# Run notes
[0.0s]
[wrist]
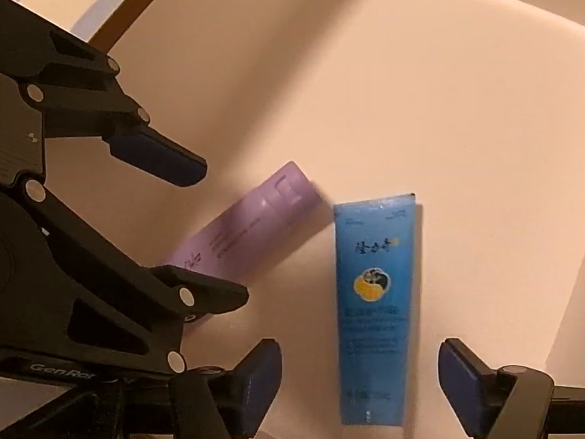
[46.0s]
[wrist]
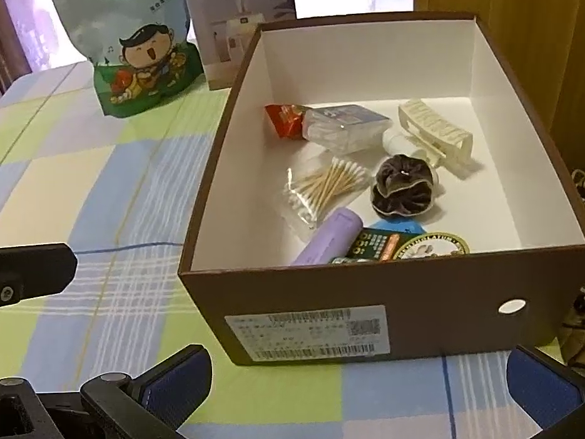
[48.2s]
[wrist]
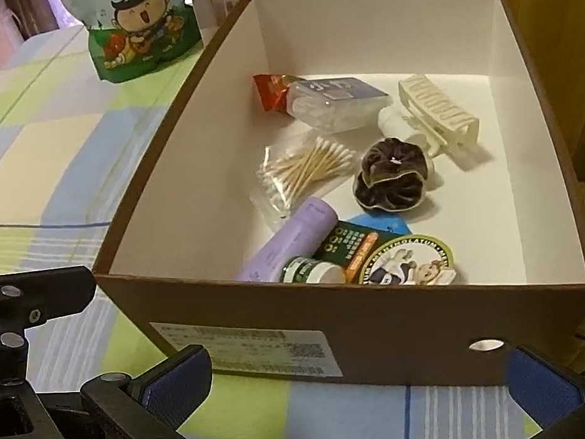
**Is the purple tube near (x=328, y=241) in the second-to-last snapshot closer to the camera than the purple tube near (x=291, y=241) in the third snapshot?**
no

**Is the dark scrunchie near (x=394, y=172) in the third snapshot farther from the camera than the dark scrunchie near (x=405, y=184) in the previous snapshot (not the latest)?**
no

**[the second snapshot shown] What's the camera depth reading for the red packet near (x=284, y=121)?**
472mm

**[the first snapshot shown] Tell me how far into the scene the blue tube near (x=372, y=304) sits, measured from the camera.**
219mm

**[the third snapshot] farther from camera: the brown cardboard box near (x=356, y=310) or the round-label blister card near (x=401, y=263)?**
the round-label blister card

